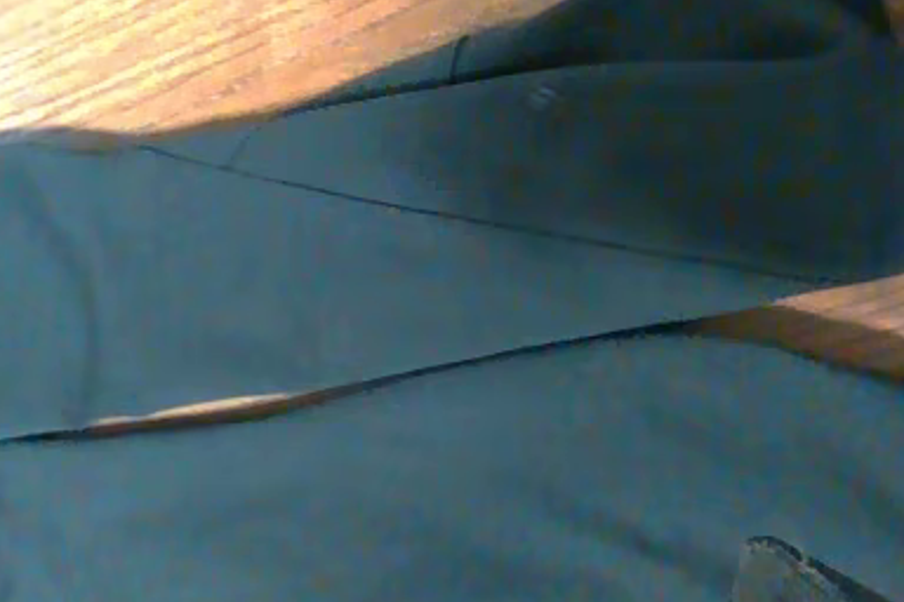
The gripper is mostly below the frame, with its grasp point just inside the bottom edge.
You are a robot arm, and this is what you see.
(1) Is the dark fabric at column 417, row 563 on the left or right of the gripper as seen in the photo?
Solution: Right
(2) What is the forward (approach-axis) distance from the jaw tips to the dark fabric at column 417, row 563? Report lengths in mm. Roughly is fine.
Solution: 95 millimetres
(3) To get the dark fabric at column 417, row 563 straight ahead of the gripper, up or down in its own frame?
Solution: Down
